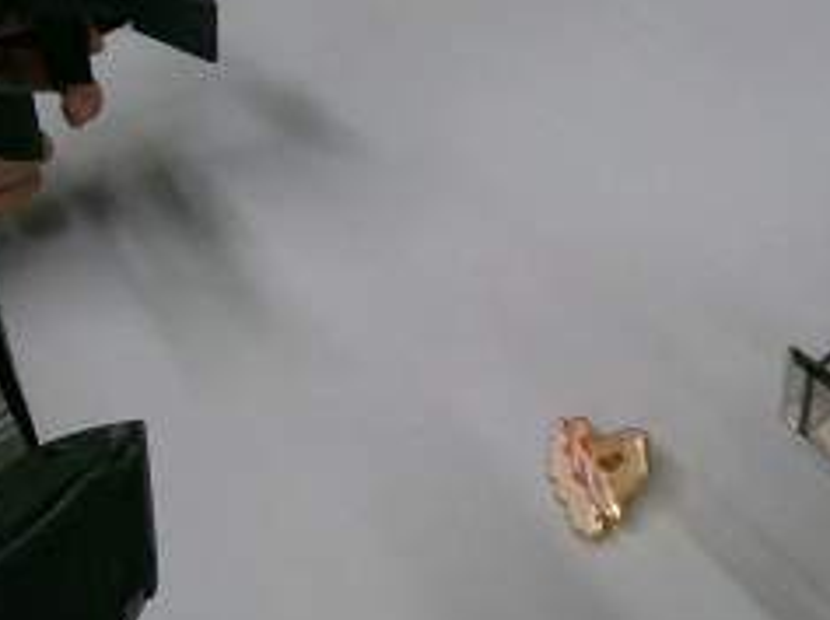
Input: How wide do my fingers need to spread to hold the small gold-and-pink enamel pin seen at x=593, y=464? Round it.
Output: 3 cm
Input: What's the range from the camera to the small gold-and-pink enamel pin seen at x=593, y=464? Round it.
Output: 22 cm
